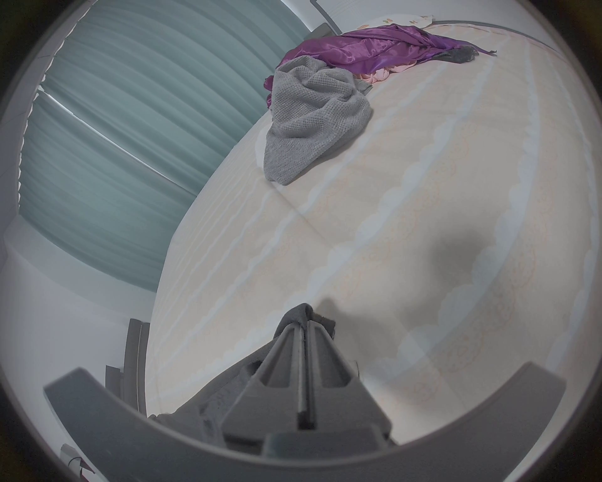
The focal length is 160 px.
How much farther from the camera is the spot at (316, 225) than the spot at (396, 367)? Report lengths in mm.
Approximately 83 mm
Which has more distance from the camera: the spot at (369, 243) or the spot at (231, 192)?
The spot at (231, 192)
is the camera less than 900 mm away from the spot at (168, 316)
Yes
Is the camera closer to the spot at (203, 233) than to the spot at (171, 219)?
Yes
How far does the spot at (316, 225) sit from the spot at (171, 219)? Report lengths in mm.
Approximately 1748 mm
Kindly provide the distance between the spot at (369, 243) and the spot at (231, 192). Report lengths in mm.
Approximately 387 mm
